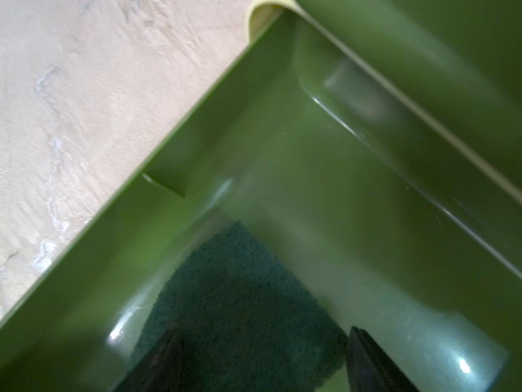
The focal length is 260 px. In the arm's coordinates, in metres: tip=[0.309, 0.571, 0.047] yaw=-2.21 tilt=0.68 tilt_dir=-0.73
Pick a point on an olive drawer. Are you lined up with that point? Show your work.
Olive drawer: pixel (161, 234)
Going straight down, the gripper lands at: (265, 345)
Error right in the picture ≈ -0.047 m
Error up in the picture ≈ 0.041 m
Picture right, in the arm's axes = (cos(yaw), sin(yaw)) = (cos(-2.21), sin(-2.21)) = (-0.597, -0.803)
Picture up, in the arm's axes = (-sin(yaw), cos(yaw)) = (0.803, -0.597)
Move = error right × picture right + error up × picture up = -0.047 × (-0.597, -0.803) + 0.041 × (0.803, -0.597) = (0.061, 0.013) m
Target = tip + move = (0.309, 0.571) + (0.061, 0.013) = (0.370, 0.584) m
Length of the move = √(0.061² + 0.013²) = 0.062 m
Lined up (within 0.02 m)? 0.062 ≥ 0.02, so no
